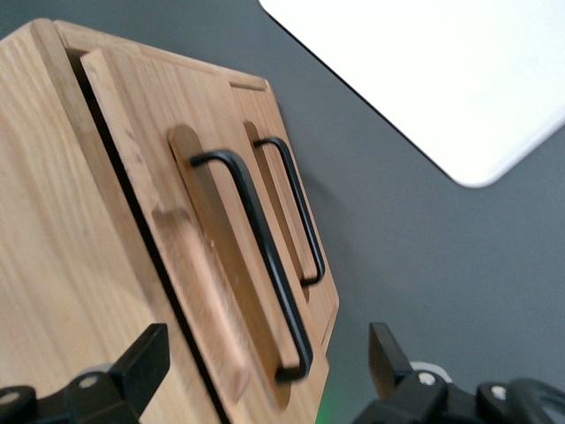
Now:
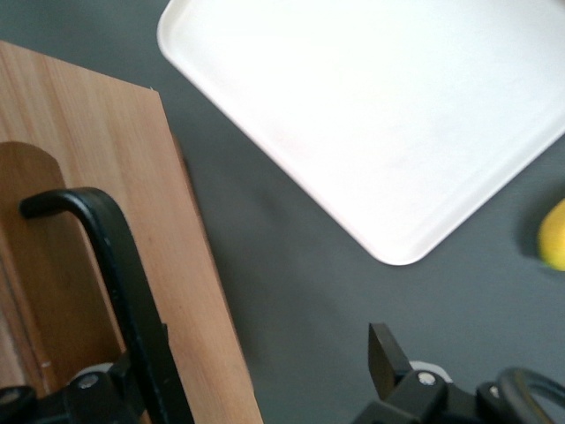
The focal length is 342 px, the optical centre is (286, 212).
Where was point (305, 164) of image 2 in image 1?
[395, 108]
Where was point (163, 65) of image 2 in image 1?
[263, 20]
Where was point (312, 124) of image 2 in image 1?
[403, 73]
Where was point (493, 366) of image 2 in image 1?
[547, 274]
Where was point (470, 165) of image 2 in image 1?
[544, 105]
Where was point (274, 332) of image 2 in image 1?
[358, 254]
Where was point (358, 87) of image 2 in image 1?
[448, 38]
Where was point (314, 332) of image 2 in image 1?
[394, 252]
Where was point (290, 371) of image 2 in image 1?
[370, 286]
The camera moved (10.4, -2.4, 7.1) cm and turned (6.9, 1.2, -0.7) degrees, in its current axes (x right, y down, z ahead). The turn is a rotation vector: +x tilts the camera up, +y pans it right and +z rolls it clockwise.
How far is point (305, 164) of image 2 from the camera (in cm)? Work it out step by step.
Match in image 1: (395, 108)
Lens distortion: small
With the camera's turn undone = (395, 108) rotated by (-6.9, -1.2, 0.7) degrees = (385, 153)
Shift in x = 385 − 305 = 80 px
Pixels from centre = 385 − 286 = 99 px
Depth = (focal length × move right − pixels from centre × move ahead) ÷ shift = (342 × 10.4 − 99 × 7.1) ÷ 80 = (3556.8 − 702.9) ÷ 80 = 2853.9 ÷ 80 = 35.7 cm
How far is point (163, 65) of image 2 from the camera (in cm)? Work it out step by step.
Match in image 1: (263, 20)
Lens distortion: small
With the camera's turn undone = (263, 20) rotated by (-6.9, -1.2, 0.7) degrees = (259, 70)
Shift in x = 259 − 163 = 96 px
Pixels from centre = 259 − 286 = -27 px
Depth = (focal length × move right − pixels from centre × move ahead) ÷ shift = (342 × 10.4 − (-27) × 7.1) ÷ 96 = (3556.8 − (-191.7)) ÷ 96 = 3748.5 ÷ 96 = 39.0 cm
